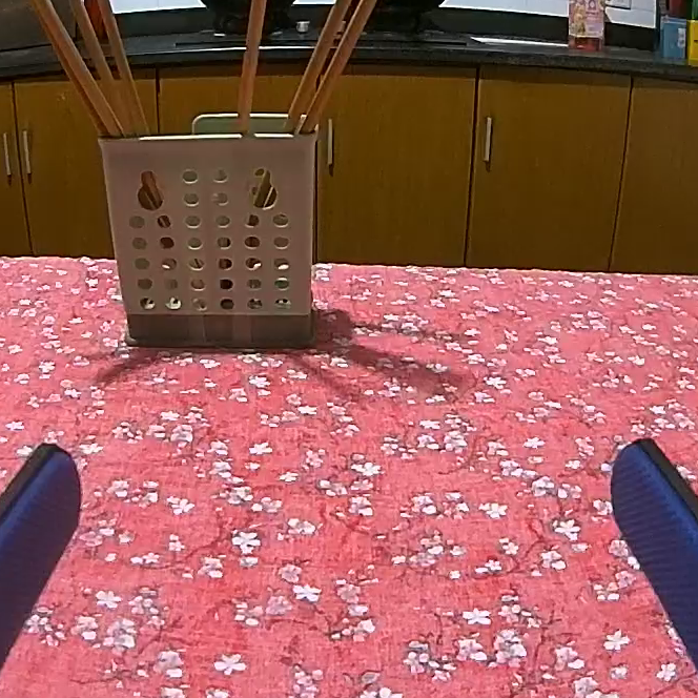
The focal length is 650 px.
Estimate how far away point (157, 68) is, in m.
1.429
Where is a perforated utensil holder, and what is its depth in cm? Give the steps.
Position in the image: (212, 266)
Opposite edges: (113, 241), (312, 241)
Size in pixels = 312 − 113 = 199 px
True size ≈ 12.9 cm
Distance = focal length × true size / size in pixels = 650 × 12.9 / 199 = 42.1 cm
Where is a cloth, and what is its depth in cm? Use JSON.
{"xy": [347, 670], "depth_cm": 20.5}
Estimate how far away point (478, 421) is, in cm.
35.7
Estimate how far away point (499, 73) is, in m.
1.478
